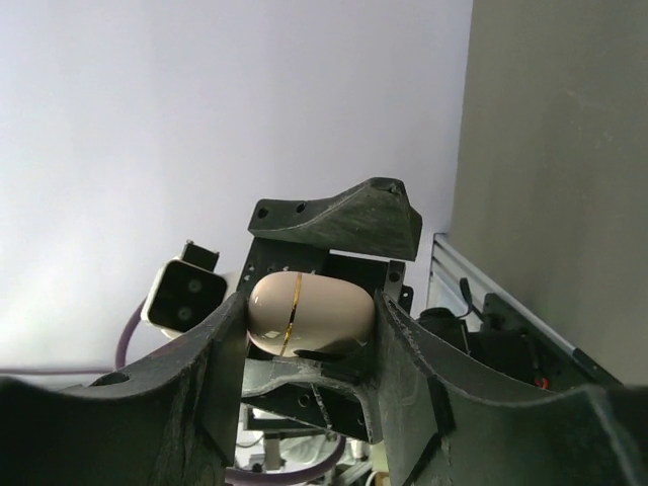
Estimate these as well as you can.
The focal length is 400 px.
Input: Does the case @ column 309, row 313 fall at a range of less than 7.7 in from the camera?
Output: Yes.
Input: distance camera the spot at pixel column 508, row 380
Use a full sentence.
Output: Looking through the camera, the spot at pixel column 508, row 380 is about 2.9 in away.
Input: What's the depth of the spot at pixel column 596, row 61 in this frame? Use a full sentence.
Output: The depth of the spot at pixel column 596, row 61 is 12.8 in.
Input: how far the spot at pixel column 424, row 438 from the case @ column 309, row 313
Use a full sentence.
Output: Taking depth into account, the spot at pixel column 424, row 438 and the case @ column 309, row 313 are 2.5 in apart.
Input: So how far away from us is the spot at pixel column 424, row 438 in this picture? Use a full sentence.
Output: The spot at pixel column 424, row 438 appears at a camera distance of 2.9 in.
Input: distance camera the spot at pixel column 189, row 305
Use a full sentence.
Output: In camera coordinates, the spot at pixel column 189, row 305 has a depth of 9.7 in.
